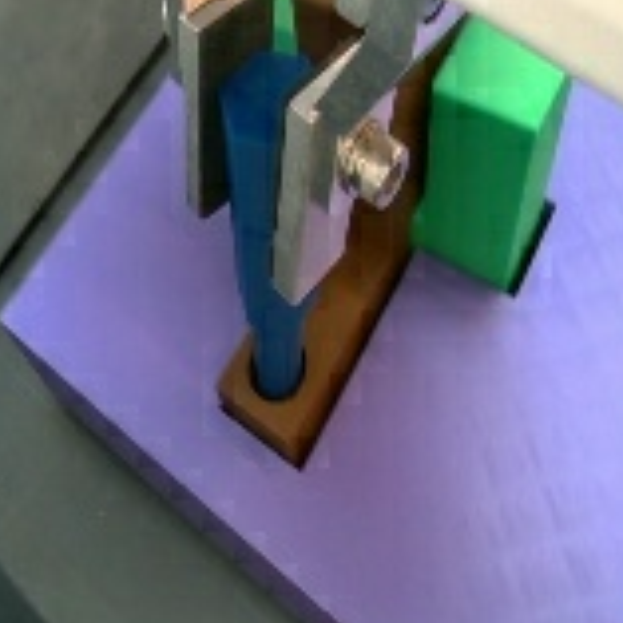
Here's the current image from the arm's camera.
- Find the depth of the surface at [414, 613]. Answer in cm.
= 17.7
- The surface at [505, 529] — depth (cm)?
= 18.4
- Who's closer to the camera, the surface at [585, 573] or the surface at [601, 287]?
= surface at [585, 573]
- Estimate how far from the lens the surface at [339, 109] is. Answer in cm.
= 11.4
- Please compute the straight-line distance between the surface at [414, 613] and the surface at [585, 573]. Answer in cm.
= 4.6
- What depth would a depth sensor at the camera report for the surface at [382, 327] (cm)?
= 21.6
- Estimate depth: the surface at [5, 295]. Answer in cm.
= 31.2
